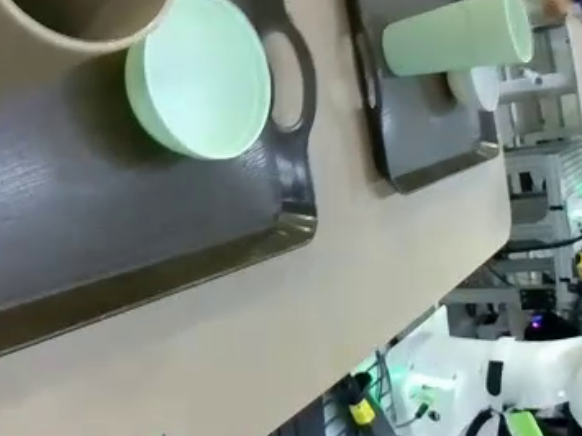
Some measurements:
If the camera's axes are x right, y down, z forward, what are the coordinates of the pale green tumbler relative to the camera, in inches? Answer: 6.7, -8.0, 23.5
